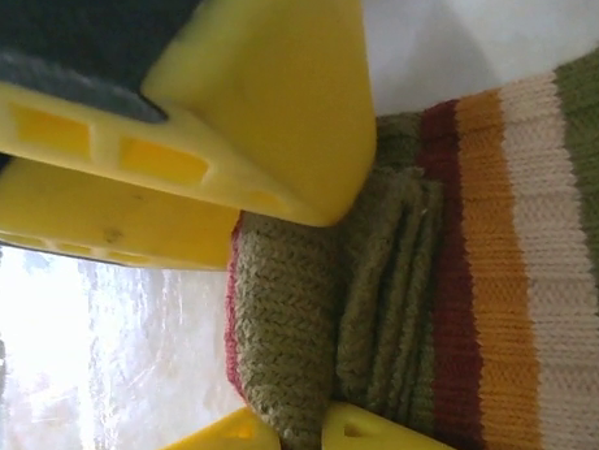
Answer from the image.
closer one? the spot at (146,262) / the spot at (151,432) The spot at (146,262)
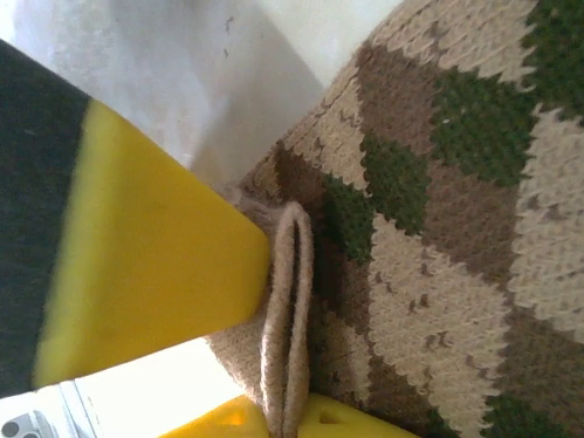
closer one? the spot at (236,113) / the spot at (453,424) The spot at (453,424)
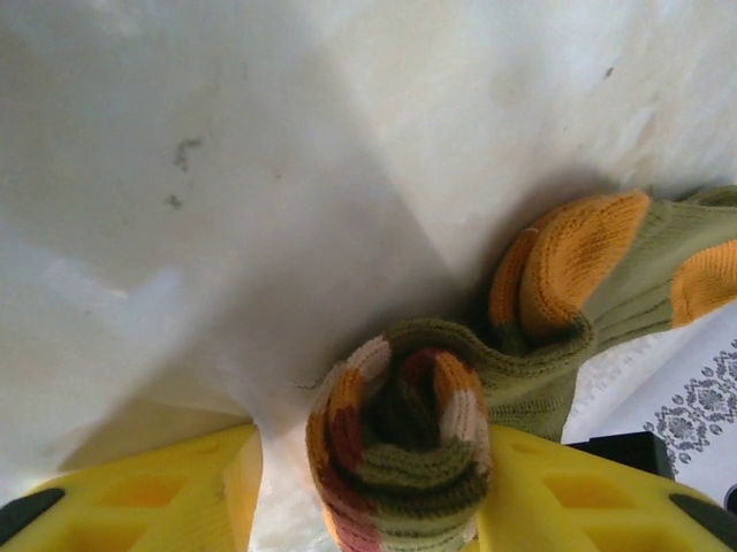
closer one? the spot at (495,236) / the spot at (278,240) The spot at (278,240)
